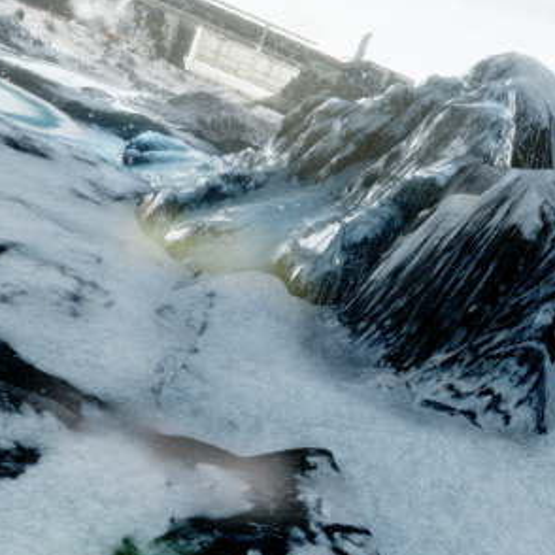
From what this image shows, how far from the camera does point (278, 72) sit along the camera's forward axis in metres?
41.9

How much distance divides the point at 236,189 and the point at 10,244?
4488 mm

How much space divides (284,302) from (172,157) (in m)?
8.12

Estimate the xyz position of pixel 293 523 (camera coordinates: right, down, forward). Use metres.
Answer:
(0.10, 1.74, 4.15)

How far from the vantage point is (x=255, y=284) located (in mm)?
8779

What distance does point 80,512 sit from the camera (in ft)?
11.9

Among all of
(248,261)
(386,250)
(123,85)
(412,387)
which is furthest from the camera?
(123,85)

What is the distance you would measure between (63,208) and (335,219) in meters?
4.56

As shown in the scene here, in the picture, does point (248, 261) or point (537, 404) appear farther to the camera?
point (248, 261)

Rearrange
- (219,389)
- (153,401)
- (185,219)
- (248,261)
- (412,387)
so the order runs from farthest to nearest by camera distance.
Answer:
(185,219), (248,261), (412,387), (219,389), (153,401)

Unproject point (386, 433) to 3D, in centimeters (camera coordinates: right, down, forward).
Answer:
(96, 143, 557)

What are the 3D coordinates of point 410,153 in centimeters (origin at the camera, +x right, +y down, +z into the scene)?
(192, -182, 976)

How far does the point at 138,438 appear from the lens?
4728mm

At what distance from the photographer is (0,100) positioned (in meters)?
17.2

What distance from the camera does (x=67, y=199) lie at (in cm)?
1052

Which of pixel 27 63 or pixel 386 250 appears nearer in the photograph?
pixel 386 250

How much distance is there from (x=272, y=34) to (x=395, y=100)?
34629 mm

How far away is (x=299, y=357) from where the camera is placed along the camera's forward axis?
7386 mm

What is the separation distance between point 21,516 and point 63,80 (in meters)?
25.7

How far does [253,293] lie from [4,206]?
3980mm

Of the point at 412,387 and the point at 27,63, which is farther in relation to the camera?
the point at 27,63

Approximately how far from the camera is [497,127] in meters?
9.10

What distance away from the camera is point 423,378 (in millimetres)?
6457
